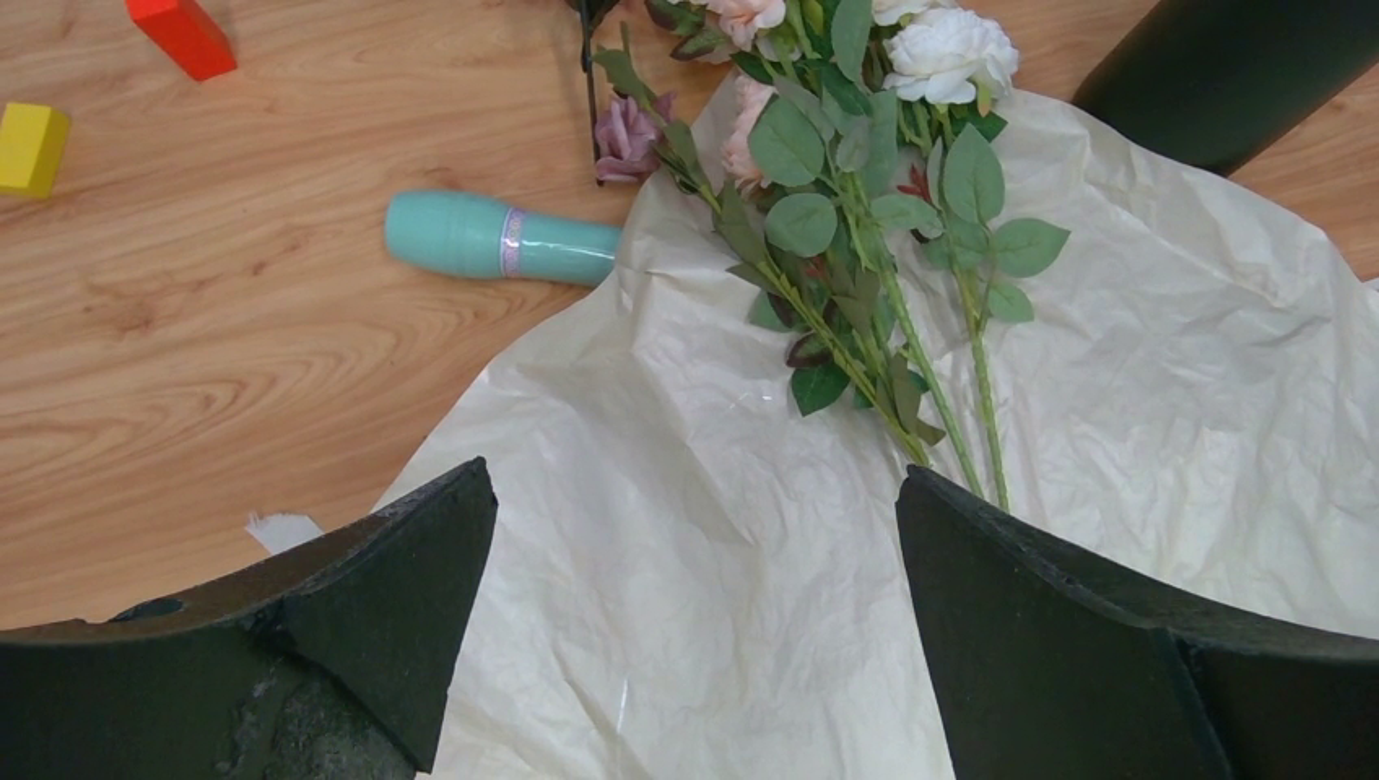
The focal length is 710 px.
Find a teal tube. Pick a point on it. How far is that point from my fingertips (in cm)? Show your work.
Where the fingertips would meet: at (695, 479), depth ≈ 14.9 cm
Teal tube: at (457, 234), depth ≈ 35.5 cm
Forward = object depth - fingertip depth = 35.5 - 14.9 = 20.6 cm
Right of the fingertips ≈ -12.3 cm
Down from the fingertips ≈ -10.0 cm
Distance = √(forward² + right² + down²) = √(20.6² + (-12.3)² + (-10.0)²) = 26.0 cm
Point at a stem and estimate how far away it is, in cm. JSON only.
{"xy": [965, 275], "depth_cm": 37.4}
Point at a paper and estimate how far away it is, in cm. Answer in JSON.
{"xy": [691, 641], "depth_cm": 33.9}
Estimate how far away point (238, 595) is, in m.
0.079
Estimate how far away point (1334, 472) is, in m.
0.379
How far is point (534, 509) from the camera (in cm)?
32.2
